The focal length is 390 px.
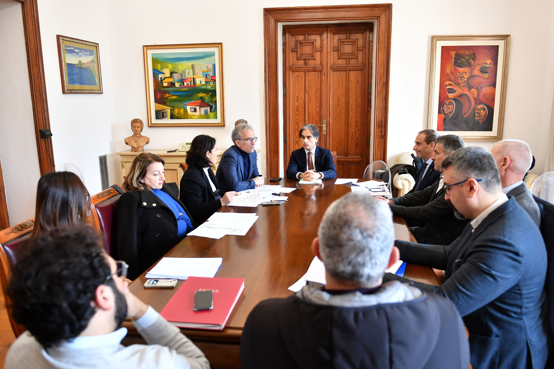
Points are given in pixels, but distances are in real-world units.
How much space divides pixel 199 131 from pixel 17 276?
509 cm

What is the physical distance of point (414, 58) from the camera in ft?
17.2

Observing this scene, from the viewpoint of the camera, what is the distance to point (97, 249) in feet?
2.99

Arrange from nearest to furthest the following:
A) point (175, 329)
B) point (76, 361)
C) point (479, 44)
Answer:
point (76, 361) → point (175, 329) → point (479, 44)

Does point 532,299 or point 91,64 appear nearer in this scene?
point 532,299

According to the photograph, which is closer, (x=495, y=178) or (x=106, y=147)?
(x=495, y=178)

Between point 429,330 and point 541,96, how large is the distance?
5.44 metres

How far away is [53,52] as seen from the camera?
459 centimetres

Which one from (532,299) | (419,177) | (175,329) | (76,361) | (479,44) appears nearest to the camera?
(76,361)

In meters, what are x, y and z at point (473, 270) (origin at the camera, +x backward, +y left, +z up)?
(-1.31, -0.66, -0.29)

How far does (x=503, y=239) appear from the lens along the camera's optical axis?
4.31 feet

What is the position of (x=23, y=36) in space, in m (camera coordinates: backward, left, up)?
(-4.32, 2.79, 1.63)

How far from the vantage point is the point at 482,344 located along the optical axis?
4.77ft

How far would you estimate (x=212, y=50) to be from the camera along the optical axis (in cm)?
553

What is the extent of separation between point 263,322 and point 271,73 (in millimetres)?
4935

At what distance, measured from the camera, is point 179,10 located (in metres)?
5.51

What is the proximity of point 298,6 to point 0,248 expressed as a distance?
4792 millimetres

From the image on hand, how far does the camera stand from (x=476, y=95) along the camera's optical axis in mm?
5211

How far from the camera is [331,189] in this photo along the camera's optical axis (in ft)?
11.5

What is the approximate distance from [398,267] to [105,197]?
170cm

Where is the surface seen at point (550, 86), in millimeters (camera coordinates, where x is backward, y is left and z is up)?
(-4980, -3467, 1239)

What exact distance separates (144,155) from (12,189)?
3.32 m
